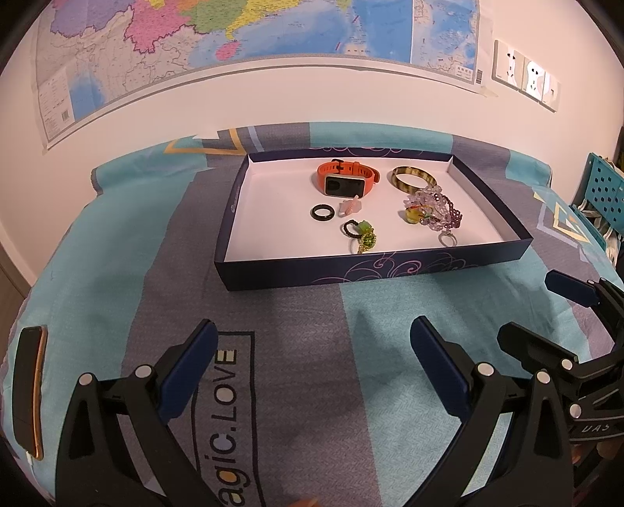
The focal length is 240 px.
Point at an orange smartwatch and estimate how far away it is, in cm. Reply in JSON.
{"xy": [341, 178], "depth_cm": 23.7}
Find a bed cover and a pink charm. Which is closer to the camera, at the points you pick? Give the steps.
Bed cover: at (341, 418), depth: about 11.1 cm
Pink charm: at (350, 206), depth: about 22.9 cm
Depths: 11.1 < 22.9
Closer to the camera: bed cover
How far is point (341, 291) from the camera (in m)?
0.174
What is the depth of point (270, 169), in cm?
29.0
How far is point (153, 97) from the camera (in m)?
0.264
